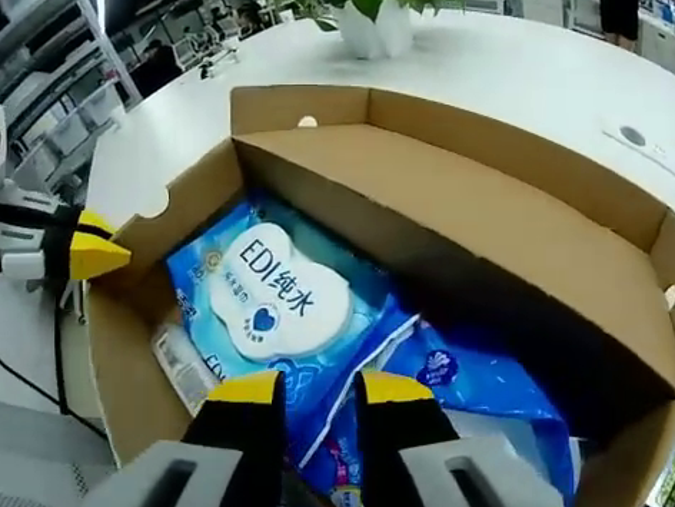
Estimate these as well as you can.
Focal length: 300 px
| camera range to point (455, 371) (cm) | 10.4 |
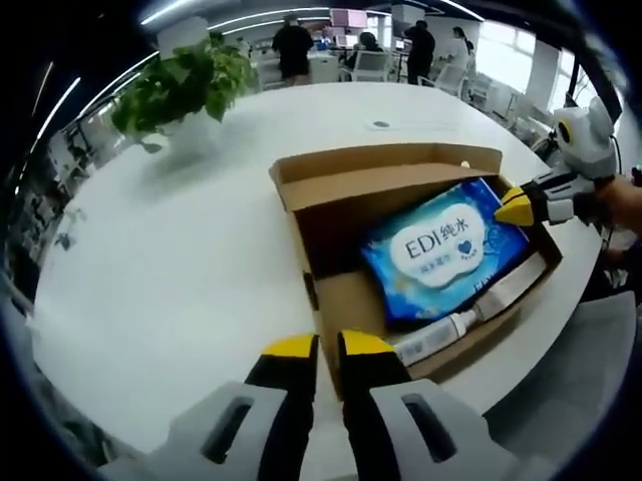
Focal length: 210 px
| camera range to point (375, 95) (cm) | 67.4 |
